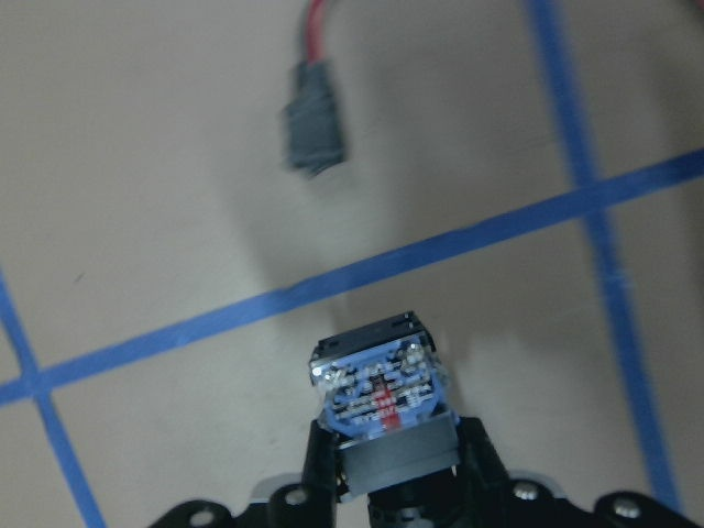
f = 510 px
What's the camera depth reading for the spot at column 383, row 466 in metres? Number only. 0.14
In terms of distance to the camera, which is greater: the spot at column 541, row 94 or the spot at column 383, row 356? spot at column 541, row 94
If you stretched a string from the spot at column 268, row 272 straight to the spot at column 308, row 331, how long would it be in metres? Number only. 0.03
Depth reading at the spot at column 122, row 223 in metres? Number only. 0.21
